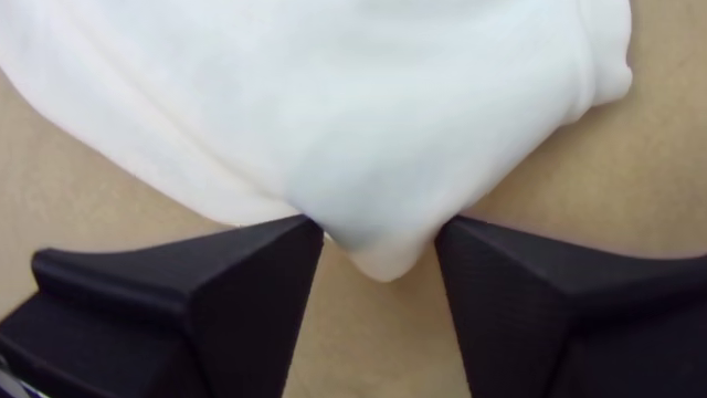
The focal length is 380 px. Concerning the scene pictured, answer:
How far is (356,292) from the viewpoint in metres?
0.14

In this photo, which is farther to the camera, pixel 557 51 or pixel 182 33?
pixel 182 33

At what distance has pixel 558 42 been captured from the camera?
10.2 centimetres

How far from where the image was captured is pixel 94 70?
12.8cm

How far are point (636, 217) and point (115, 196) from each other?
22.0 centimetres

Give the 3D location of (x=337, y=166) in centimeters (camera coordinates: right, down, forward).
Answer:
(-0.5, -0.9, 11.1)

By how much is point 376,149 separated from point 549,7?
0.255ft

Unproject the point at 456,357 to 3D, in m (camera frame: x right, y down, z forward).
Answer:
(0.038, 0.064, 0.136)

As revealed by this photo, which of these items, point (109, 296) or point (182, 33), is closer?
point (109, 296)

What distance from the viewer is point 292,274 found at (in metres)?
0.09

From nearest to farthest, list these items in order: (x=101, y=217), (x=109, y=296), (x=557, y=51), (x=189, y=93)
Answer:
(x=109, y=296)
(x=557, y=51)
(x=189, y=93)
(x=101, y=217)

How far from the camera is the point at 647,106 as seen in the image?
0.12m

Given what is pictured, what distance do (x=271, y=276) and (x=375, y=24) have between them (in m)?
0.09

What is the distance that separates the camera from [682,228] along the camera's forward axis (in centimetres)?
12.3

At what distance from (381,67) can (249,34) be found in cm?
4.9

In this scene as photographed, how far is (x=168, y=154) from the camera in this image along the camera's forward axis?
127 millimetres

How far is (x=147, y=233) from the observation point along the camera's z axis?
5.62 inches

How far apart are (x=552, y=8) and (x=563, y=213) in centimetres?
7.6

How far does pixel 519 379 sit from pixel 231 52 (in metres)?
0.13

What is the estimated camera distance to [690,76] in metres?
0.12

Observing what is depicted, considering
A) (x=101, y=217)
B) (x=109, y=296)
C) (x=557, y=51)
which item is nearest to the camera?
(x=109, y=296)

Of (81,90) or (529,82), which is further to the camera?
(81,90)

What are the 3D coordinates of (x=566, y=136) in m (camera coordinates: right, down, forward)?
(0.080, -0.021, 0.125)
